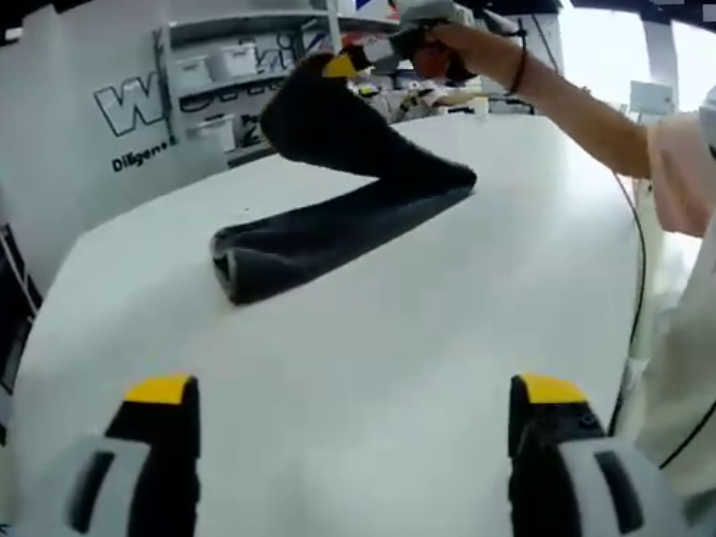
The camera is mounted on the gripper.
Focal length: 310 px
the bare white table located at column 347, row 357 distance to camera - 8.4 inches
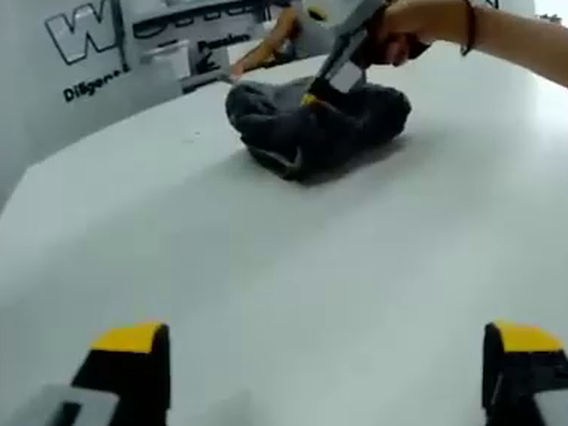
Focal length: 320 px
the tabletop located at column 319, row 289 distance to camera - 7.9 inches
